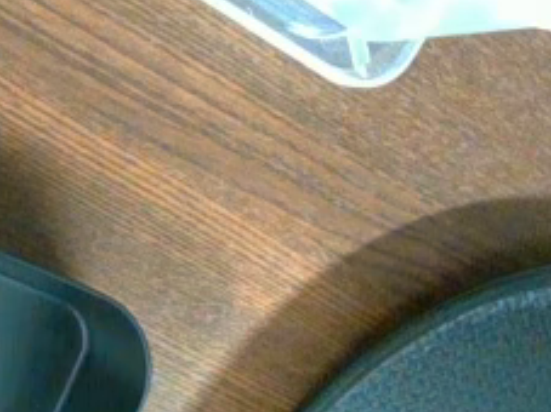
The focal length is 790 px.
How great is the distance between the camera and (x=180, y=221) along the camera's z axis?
0.895ft

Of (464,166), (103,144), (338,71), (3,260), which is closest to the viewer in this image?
(3,260)

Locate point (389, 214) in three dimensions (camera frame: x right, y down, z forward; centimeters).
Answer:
(4.2, 0.4, 31.0)

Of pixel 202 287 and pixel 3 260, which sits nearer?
pixel 3 260

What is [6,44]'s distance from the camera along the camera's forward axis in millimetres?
244

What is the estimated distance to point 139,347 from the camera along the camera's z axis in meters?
0.238

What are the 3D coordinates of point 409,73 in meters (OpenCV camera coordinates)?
(0.048, -0.049, 0.311)

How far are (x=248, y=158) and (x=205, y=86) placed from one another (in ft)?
0.098

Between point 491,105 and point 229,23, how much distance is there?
0.114 metres

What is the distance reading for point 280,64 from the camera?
0.287 metres

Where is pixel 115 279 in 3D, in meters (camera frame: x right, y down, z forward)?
(-0.055, 0.025, 0.263)

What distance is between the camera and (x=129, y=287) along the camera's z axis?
266 mm

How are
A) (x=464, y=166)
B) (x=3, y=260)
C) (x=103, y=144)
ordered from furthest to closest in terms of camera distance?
(x=464, y=166) > (x=103, y=144) > (x=3, y=260)

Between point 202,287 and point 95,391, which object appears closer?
point 95,391

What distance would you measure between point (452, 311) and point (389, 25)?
109 millimetres

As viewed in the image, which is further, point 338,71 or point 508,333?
point 508,333

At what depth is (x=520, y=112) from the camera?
335mm

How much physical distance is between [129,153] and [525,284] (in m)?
0.166

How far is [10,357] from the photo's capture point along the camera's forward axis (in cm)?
24.5

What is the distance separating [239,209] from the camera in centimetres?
28.2

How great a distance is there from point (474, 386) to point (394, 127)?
10.9 cm

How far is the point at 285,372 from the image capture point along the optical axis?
294mm

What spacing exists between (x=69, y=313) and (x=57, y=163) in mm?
50
